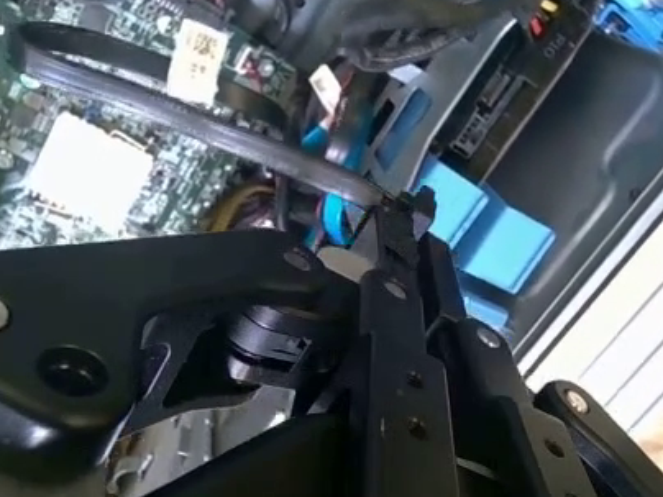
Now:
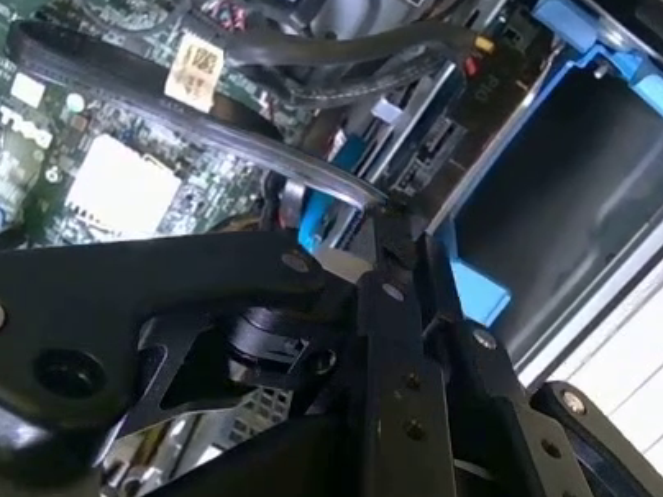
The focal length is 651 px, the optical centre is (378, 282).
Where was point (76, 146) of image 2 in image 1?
[29, 126]
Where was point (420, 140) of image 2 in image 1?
[477, 96]
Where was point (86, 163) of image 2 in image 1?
[46, 147]
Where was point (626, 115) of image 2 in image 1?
[606, 67]
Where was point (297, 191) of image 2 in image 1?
[336, 154]
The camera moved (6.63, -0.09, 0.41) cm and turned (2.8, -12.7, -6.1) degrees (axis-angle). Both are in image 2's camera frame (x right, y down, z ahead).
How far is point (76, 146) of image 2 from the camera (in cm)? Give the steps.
Match in image 1: (29, 126)
Lens distortion: small
Corrected for the turn = (29, 126) rotated by (-2.8, 12.7, 6.1) degrees = (215, 145)
Disparity in x = 215 - 76 = 139 px
Pixels from centre = 215 - 378 = -163 px
Depth = (focal length * move right - pixels from centre * move ahead) / disparity = (651 * 6.63 - (-163) * 0.41) / 139 = (4316.13 - (-66.83)) / 139 = 4382.96 / 139 = 31.5 cm
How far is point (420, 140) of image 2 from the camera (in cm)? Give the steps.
Match in image 1: (477, 96)
Lens distortion: small
Corrected for the turn = (477, 96) rotated by (-2.8, 12.7, 6.1) degrees = (649, 139)
Disparity in x = 649 - 420 = 229 px
Pixels from centre = 649 - 378 = 271 px
Depth = (focal length * move right - pixels from centre * move ahead) / disparity = (651 * 6.63 - 271 * 0.41) / 229 = (4316.13 - 111.11) / 229 = 4205.02 / 229 = 18.4 cm
